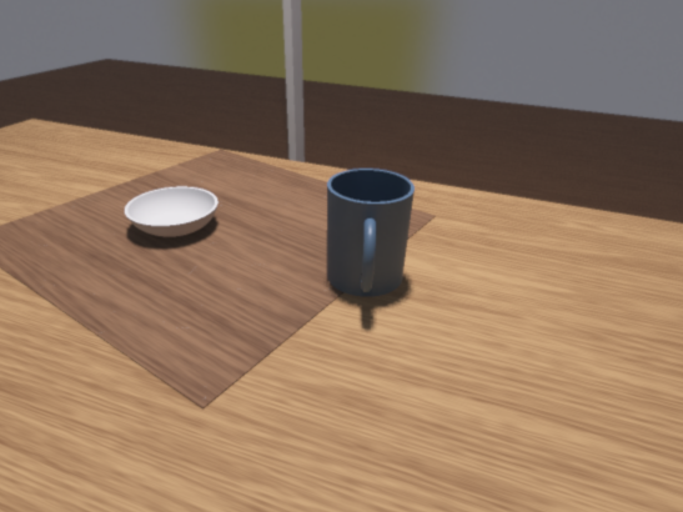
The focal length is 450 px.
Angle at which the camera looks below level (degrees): 32 deg
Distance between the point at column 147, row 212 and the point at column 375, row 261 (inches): 11.6 inches
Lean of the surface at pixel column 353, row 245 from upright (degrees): 0 deg
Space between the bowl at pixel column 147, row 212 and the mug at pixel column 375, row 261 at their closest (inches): 5.7 inches
